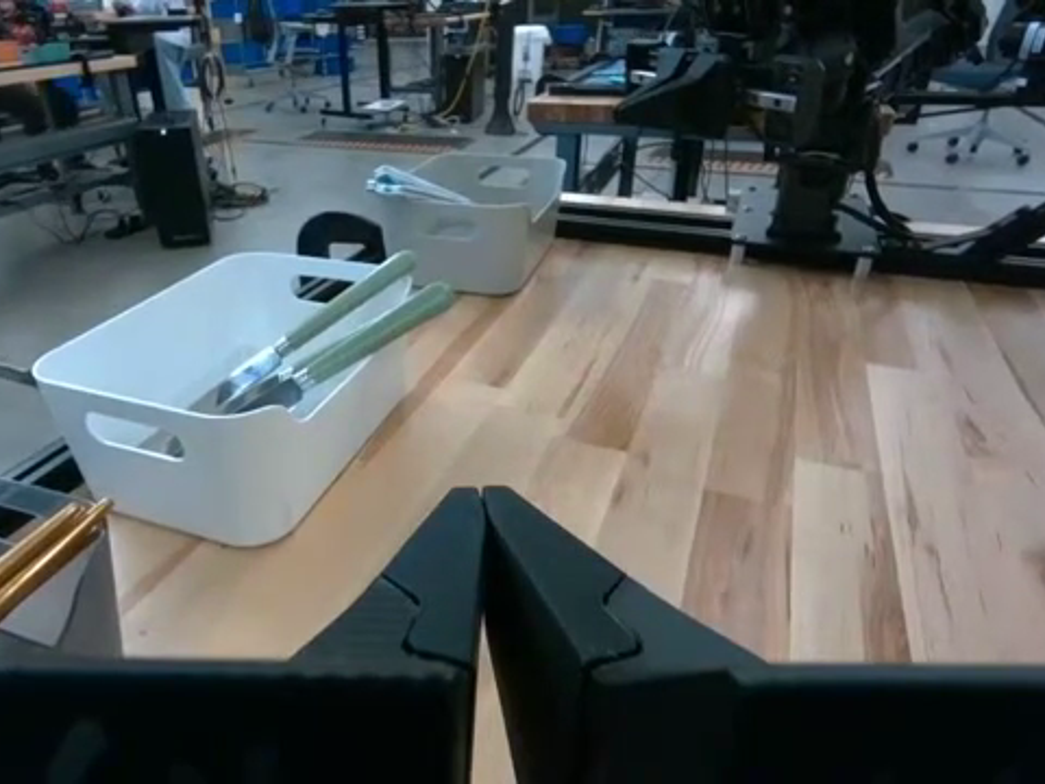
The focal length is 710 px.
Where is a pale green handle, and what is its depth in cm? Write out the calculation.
Location: (397, 268)
Endpoints: (278, 348), (413, 255)
Apparent span = √((413 − 278)² + (348 − 255)²) = 164 px
Physical span ≈ 10.1 cm
Depth = focal length × physical span / apparent span = 710 × 10.1 / 164 = 43.7 cm
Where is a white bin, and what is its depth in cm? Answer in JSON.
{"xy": [236, 312], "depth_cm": 48.9}
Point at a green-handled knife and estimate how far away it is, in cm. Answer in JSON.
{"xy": [401, 319], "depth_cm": 41.1}
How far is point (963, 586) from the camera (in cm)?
31.0
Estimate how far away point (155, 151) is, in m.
3.429
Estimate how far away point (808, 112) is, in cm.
46.9
